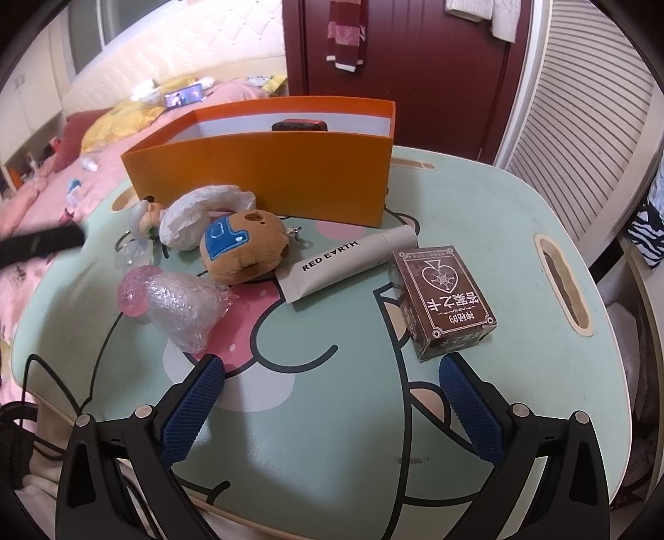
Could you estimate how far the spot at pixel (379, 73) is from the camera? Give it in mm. I'd estimate 628 millimetres.
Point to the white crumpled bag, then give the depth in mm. (199, 209), 145 millimetres
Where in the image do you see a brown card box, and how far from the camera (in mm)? (442, 301), 112 millimetres
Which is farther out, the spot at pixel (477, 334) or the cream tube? Farther: the cream tube
